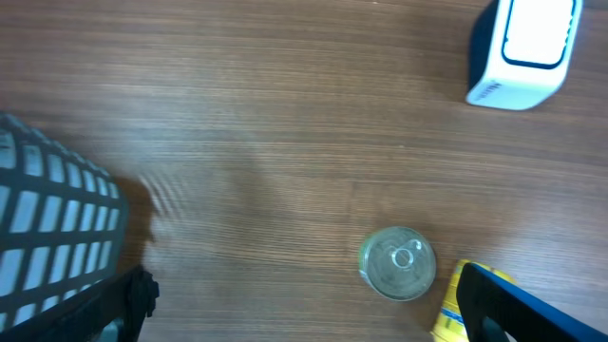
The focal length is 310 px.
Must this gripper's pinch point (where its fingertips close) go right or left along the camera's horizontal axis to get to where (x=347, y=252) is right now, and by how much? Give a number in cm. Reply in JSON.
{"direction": "right", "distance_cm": 5.0}

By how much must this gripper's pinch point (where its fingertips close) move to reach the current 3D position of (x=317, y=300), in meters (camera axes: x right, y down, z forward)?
(0.016, 0.108, 0.244)

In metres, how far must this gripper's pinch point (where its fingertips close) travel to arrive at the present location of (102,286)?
0.05

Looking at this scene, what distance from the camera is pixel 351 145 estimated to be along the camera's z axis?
376 millimetres

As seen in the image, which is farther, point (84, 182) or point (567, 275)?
point (567, 275)

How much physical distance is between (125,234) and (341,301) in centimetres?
25.2

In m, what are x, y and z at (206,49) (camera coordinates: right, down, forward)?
(-0.125, -0.156, 0.393)

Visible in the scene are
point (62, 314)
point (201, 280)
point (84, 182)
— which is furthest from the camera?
point (201, 280)

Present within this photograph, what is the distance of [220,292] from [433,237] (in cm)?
25.0

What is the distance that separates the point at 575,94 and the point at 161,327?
584 millimetres

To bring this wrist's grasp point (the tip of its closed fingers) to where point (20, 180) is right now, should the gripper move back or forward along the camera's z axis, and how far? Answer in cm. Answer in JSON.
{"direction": "forward", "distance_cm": 8.2}

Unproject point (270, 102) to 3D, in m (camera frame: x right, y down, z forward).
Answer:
(-0.042, -0.087, 0.383)

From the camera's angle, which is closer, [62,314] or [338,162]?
[62,314]

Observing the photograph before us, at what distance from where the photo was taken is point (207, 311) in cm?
33.2

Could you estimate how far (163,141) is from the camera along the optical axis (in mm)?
367

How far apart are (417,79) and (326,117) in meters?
0.13

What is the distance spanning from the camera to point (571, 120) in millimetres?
397

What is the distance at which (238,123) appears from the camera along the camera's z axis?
0.38 meters

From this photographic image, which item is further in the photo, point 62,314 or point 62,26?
point 62,26

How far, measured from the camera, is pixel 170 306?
331mm

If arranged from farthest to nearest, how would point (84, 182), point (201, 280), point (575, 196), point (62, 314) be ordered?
1. point (575, 196)
2. point (201, 280)
3. point (84, 182)
4. point (62, 314)

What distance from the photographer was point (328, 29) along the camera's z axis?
40.6 cm

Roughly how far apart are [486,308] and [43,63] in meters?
0.51

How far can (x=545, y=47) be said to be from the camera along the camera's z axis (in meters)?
0.34

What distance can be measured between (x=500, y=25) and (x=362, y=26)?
0.16 m

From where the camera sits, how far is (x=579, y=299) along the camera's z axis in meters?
0.35

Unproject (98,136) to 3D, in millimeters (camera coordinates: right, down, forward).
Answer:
(-245, -42, 364)
